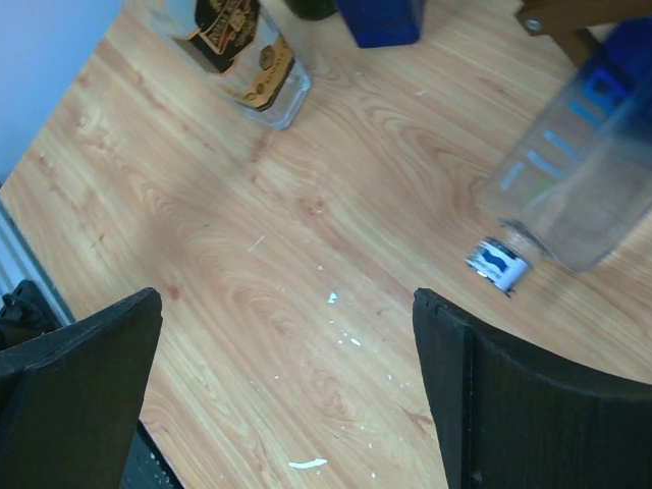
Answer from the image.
Input: To crop this photo so the square blue-tinted wine bottle at pixel (384, 20) stays in but the silver cap at pixel (495, 262) is cut off, which side should I trim from, left or right?
Output: Right.
Input: If a waterline drawn on the image rose steadily from its bottom edge, which of the silver cap at pixel (495, 262) or the square blue-tinted wine bottle at pixel (384, 20) would it reach last?
Output: The square blue-tinted wine bottle.
Input: Pick the item nearer the photo's left edge: the silver cap at pixel (495, 262) or the square blue-tinted wine bottle at pixel (384, 20)?
Output: The square blue-tinted wine bottle.
